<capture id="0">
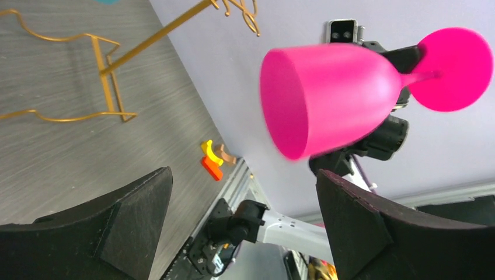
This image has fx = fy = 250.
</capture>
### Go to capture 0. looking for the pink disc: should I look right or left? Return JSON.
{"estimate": "right"}

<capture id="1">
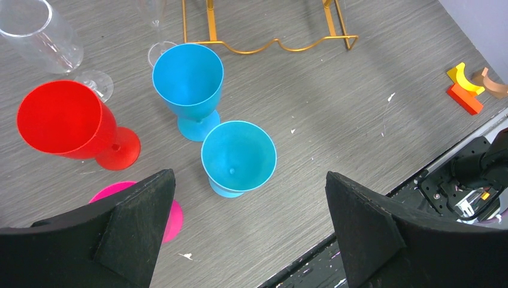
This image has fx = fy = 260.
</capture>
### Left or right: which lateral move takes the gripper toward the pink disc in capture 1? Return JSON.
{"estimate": "left"}

